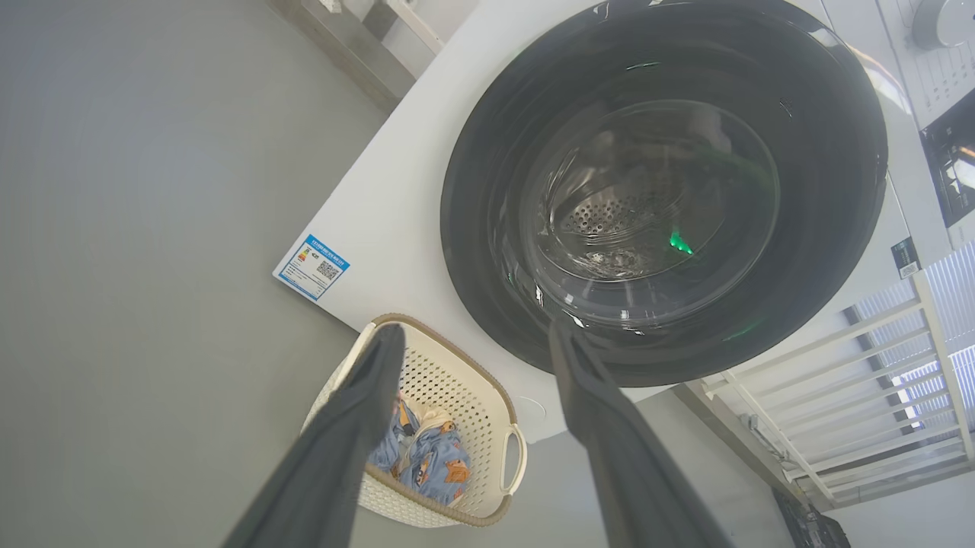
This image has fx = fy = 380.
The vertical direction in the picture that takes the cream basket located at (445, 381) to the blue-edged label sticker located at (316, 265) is up.
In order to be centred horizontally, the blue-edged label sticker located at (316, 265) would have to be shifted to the right.
